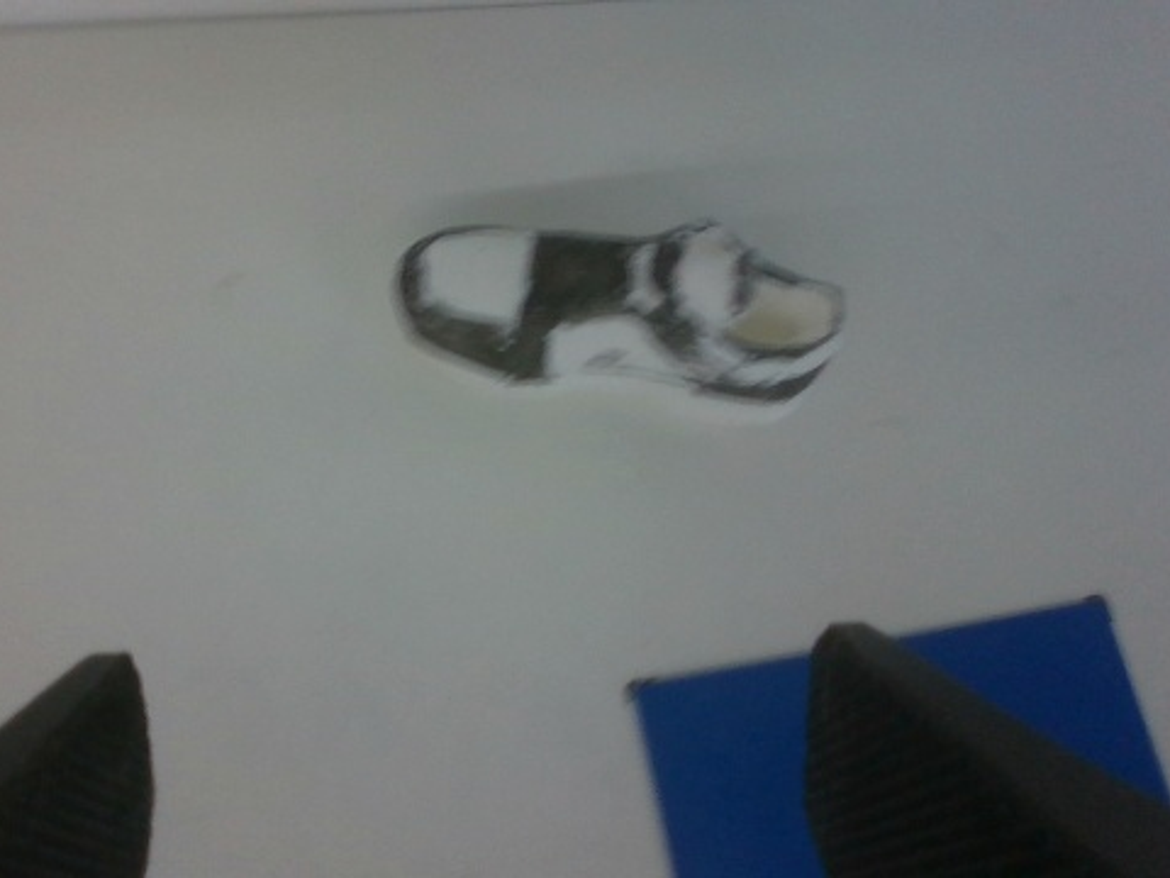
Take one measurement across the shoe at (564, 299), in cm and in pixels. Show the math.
Real span ≈ 16.7 cm
Edges: (395, 285), (842, 322)
Span in pixels = √((842 - 395)² + (322 - 285)²) = 449 px
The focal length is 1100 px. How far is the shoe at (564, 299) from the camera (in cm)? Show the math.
Depth = focal length × real span / span in pixels = 1100 × 16.7 / 449 = 40.9 cm
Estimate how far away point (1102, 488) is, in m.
0.460
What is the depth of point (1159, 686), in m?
0.431
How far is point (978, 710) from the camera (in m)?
0.096
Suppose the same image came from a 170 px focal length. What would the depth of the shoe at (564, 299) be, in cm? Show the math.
Depth = focal length × real span / span in pixels = 170 × 16.7 / 449 = 6.3 cm
